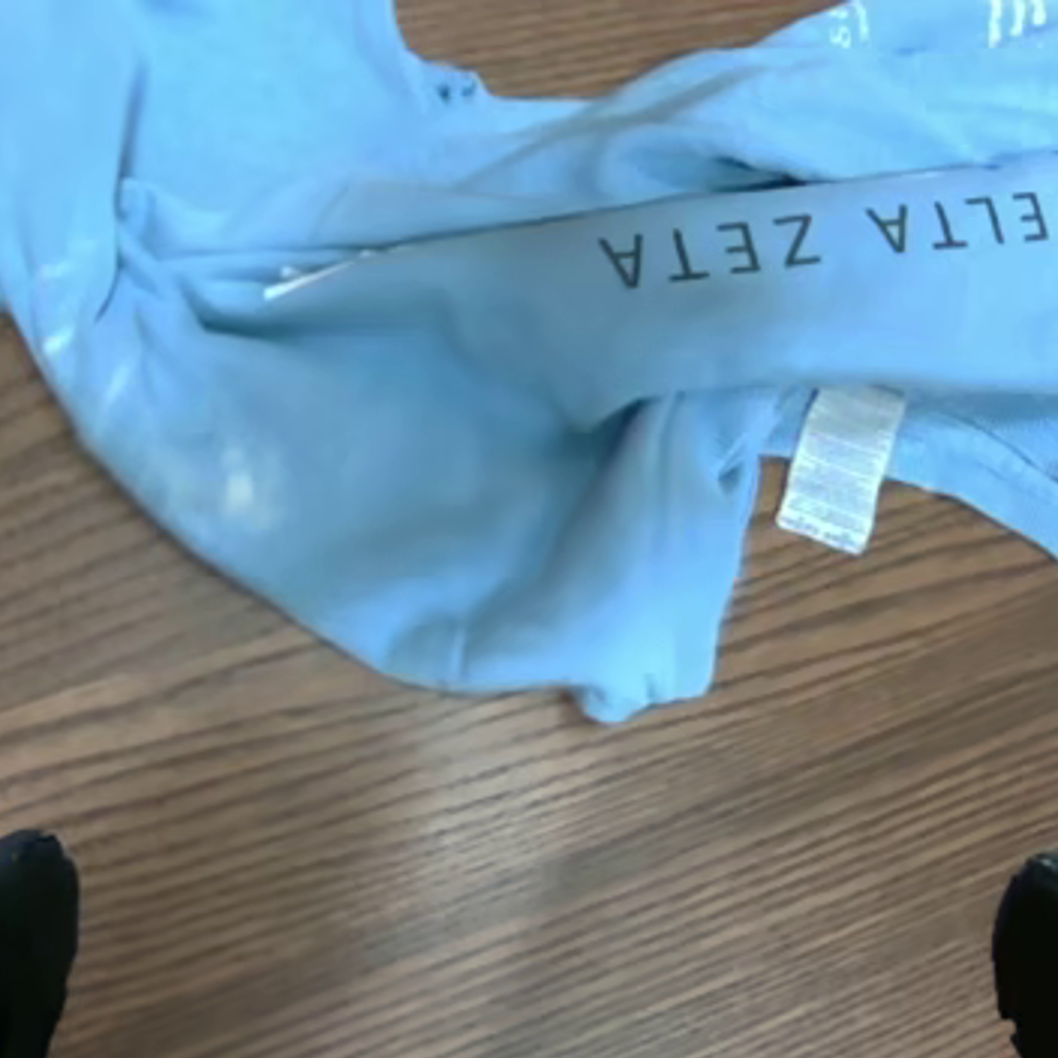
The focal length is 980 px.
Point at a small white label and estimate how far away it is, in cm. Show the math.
Position in the image: (837, 470)
Endpoints: (798, 452), (882, 475)
Apparent size = sqrt((882 - 798)**2 + (475 - 452)**2) = 87 px
True size ~ 2.5 cm
Depth = focal length * true size / apparent size = 980 * 2.5 / 87 = 28.2 cm
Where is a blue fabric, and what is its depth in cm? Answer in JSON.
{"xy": [437, 320], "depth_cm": 23.8}
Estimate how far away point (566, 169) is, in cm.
25.8
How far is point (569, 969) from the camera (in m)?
0.232
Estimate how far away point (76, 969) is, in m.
0.212
